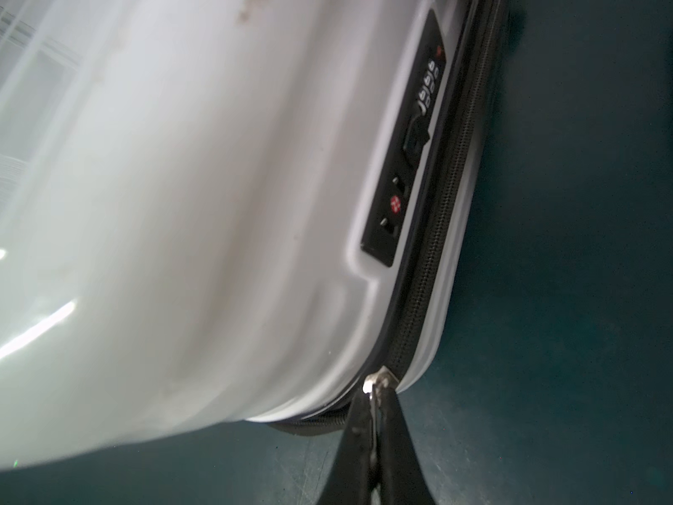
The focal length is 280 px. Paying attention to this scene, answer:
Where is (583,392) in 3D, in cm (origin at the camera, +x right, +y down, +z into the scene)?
(18.2, 9.6, 19.3)

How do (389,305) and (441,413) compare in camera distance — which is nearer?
(389,305)

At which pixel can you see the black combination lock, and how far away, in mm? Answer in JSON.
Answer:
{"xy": [411, 144], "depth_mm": 123}

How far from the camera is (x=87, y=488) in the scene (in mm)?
374

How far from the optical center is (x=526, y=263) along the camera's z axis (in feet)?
0.767

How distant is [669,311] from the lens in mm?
184

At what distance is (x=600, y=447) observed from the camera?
0.181 meters

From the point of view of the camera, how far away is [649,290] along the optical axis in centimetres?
19.2

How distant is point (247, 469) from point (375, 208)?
29.9 centimetres

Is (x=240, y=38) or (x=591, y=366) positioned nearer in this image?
(x=240, y=38)

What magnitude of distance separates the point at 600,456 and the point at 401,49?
0.882 feet

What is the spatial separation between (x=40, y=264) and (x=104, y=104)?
0.037 m

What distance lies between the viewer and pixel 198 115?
0.072m

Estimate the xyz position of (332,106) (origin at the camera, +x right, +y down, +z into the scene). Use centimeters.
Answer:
(-0.1, -4.5, 9.3)

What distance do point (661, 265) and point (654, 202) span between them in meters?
0.049

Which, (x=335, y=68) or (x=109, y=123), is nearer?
(x=109, y=123)

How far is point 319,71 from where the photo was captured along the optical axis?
8.8cm

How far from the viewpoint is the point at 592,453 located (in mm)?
182

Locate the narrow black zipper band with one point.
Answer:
(437,219)
